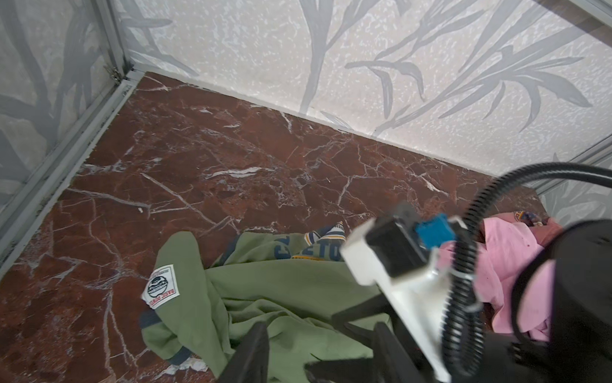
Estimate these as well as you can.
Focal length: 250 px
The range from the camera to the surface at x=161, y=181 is 42.0 centimetres.
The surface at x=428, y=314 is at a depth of 13.5 centimetres.
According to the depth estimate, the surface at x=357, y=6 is 45.5 centimetres from the camera.
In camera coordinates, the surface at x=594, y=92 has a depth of 53.7 centimetres.
